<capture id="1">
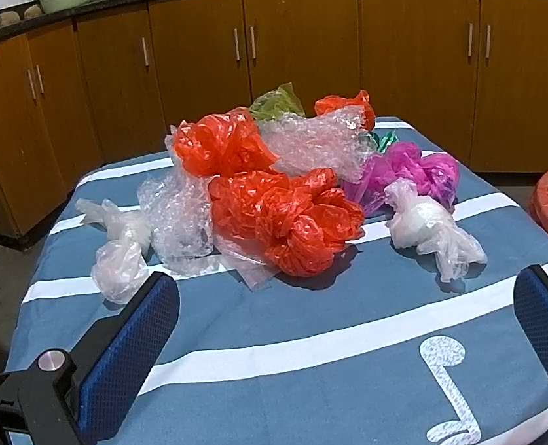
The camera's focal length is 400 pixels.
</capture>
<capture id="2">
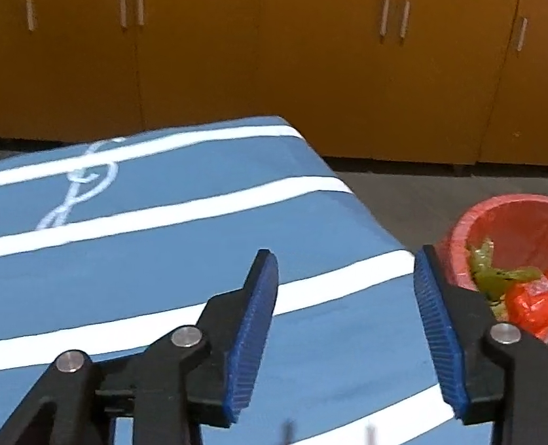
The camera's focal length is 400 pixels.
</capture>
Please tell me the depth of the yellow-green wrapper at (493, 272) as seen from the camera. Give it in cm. around 33.7 cm
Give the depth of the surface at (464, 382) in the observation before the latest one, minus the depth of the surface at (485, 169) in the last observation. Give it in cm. -110.4 cm
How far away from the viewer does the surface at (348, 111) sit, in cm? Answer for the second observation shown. around 118.9 cm
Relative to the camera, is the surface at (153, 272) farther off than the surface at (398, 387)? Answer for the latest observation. yep
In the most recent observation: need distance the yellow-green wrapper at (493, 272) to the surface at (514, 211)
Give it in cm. around 13.8 cm
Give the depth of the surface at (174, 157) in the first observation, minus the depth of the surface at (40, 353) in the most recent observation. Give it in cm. 15.1 cm
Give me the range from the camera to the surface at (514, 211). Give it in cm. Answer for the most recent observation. around 42.7 cm
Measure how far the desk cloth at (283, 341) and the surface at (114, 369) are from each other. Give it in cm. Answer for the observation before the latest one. around 23.8 cm
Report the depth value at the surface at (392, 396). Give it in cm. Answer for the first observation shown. around 25.6 cm
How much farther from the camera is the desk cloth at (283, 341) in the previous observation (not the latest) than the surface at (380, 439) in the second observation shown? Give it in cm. 8.2 cm
